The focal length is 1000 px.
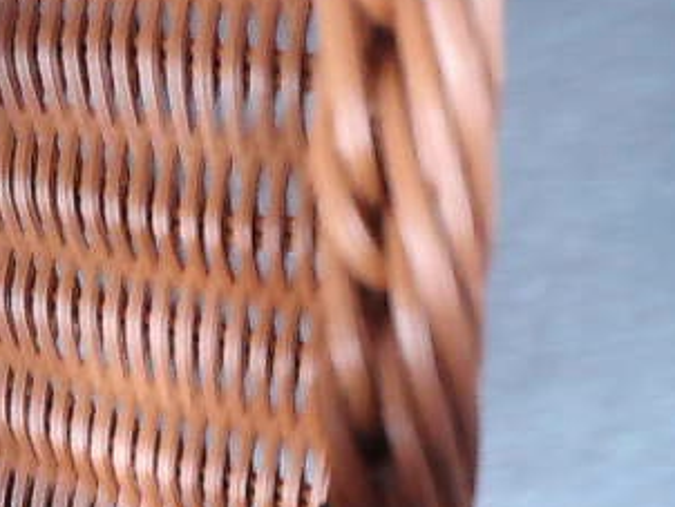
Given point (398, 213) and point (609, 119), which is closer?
point (398, 213)

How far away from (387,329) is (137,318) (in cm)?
9.6

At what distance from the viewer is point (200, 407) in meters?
0.17

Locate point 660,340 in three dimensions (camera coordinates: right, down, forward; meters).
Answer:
(0.099, 0.027, 0.304)

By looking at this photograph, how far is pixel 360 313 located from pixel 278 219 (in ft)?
0.25

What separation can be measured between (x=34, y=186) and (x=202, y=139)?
3.6 cm

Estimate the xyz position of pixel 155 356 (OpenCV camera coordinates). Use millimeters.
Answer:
(-31, 18, 176)

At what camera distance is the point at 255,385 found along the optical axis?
0.17m

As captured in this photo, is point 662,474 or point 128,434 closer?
point 128,434

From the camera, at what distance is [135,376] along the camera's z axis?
0.18 meters

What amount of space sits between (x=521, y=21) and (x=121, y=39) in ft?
0.55

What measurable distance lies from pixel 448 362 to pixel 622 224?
0.23 meters

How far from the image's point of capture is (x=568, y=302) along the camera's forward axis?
31.0 centimetres

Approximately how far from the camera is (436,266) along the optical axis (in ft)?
0.28

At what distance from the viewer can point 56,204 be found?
0.18 metres

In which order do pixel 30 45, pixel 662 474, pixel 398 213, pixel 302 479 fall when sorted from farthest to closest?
pixel 662 474 > pixel 30 45 > pixel 302 479 > pixel 398 213

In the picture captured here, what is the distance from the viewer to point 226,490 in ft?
0.56

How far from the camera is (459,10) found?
0.08 meters

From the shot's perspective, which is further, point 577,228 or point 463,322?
point 577,228

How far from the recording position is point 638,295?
1.002ft

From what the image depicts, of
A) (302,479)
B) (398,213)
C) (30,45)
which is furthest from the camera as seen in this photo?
(30,45)

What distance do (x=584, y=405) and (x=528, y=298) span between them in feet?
0.12

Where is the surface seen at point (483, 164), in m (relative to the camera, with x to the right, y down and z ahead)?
(0.012, -0.008, 0.086)
